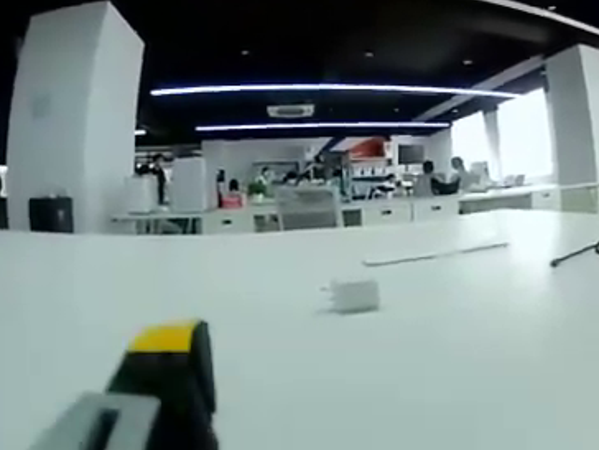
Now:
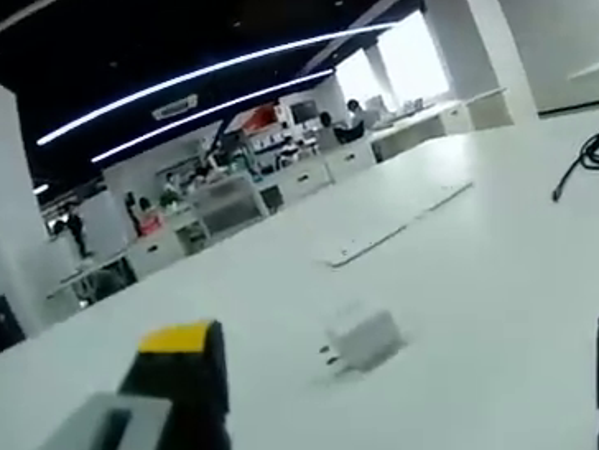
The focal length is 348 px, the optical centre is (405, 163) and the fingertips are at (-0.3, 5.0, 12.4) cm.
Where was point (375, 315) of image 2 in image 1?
[366, 281]
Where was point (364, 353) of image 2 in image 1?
[349, 305]
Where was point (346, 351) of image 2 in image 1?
[338, 297]
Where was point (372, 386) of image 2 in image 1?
[345, 324]
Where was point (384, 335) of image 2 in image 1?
[368, 299]
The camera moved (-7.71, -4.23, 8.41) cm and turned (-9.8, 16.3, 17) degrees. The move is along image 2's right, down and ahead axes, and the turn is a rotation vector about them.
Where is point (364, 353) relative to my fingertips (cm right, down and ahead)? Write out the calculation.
Match in image 1: (349, 305)
Lens distortion: too large to triangulate
Depth by eye: about 27.2 cm
Right of the camera: about -3.6 cm
Down from the camera: about 16.8 cm
From the fingertips = (right, down, depth) - fingertips = (-3.6, 16.8, 27.2) - (-0.3, 5.0, 12.4) = (-3.3, 11.8, 14.8) cm
Is that point where the fingertips would close? no
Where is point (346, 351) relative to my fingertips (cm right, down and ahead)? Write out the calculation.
Match in image 1: (338, 297)
Lens distortion: too large to triangulate
Depth by eye: about 26.4 cm
Right of the camera: about -5.1 cm
Down from the camera: about 16.2 cm
From the fingertips = (right, down, depth) - fingertips = (-5.1, 16.2, 26.4) - (-0.3, 5.0, 12.4) = (-4.8, 11.2, 14.0) cm
Is that point where the fingertips would close? no
